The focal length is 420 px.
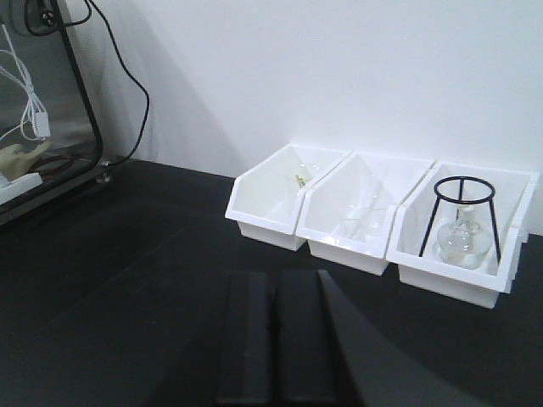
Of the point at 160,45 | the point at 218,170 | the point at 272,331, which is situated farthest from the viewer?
the point at 218,170

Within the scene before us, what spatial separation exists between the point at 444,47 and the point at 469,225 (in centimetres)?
27.9

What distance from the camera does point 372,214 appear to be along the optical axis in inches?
31.88

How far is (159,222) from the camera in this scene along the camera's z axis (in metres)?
0.93

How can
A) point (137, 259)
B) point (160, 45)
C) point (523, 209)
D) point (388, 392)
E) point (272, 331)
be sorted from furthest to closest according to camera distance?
1. point (160, 45)
2. point (137, 259)
3. point (523, 209)
4. point (272, 331)
5. point (388, 392)

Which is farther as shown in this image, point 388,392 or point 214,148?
point 214,148

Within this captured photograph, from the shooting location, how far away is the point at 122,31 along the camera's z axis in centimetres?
108.9

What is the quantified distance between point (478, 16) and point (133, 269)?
0.71 m

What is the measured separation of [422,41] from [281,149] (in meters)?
0.35

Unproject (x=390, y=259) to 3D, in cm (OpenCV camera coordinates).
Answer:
(17.7, 9.7, 60.4)

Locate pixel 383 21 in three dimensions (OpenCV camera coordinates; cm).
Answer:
(19.1, -28.1, 69.2)

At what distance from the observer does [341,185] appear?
2.568 feet

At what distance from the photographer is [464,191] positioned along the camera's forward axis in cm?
64.8

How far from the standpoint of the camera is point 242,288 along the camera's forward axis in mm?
104

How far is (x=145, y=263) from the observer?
0.80 meters

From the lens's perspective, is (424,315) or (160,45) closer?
(424,315)

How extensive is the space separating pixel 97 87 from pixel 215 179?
49.0 cm

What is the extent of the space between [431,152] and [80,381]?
2.157 ft

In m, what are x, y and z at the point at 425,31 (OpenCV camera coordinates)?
(0.248, -0.253, 0.662)

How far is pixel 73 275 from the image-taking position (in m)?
0.79

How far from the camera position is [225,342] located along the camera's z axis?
8.5cm

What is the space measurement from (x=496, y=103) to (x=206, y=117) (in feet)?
2.13

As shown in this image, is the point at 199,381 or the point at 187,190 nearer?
the point at 199,381
